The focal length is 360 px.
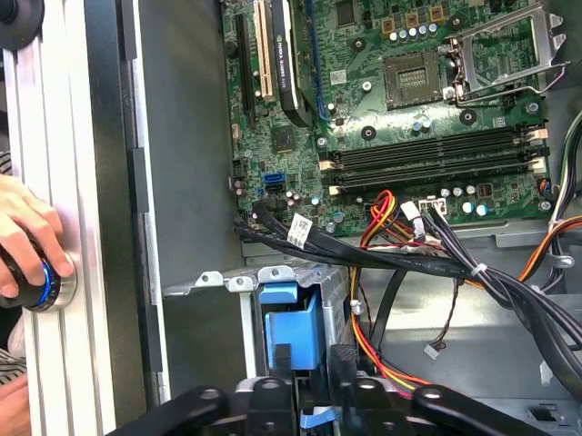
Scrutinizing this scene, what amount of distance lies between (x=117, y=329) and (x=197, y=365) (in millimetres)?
84

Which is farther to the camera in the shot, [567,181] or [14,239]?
[14,239]

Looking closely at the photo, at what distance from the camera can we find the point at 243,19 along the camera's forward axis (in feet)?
1.041

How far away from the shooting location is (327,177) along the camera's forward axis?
29.3 cm

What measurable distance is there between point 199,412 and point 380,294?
232 mm

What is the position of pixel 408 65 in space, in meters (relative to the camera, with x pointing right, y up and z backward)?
(0.095, 0.124, -0.284)

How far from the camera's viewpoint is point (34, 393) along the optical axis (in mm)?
407

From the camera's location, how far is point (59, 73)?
405 millimetres

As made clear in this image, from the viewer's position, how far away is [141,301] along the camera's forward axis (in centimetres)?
16.9

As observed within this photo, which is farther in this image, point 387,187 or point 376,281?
point 376,281

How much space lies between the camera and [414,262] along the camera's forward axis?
23.1 cm

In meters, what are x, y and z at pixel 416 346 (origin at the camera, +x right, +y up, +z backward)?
(0.106, -0.103, -0.297)

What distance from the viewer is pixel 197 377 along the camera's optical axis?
23.5 cm

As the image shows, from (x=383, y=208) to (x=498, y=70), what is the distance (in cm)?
15.0

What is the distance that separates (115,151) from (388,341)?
0.251 m

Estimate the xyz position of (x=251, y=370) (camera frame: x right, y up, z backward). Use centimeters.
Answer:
(-1.8, -7.1, -17.2)

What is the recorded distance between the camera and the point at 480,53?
0.270 meters

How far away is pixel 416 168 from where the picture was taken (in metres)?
0.276

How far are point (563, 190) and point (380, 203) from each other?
127 mm

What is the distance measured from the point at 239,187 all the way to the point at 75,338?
26.3 centimetres

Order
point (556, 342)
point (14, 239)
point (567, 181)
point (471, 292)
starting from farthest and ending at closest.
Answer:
point (14, 239) > point (471, 292) > point (567, 181) > point (556, 342)

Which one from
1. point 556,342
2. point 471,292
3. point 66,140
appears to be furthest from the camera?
point 66,140

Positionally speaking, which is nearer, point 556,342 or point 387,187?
point 556,342
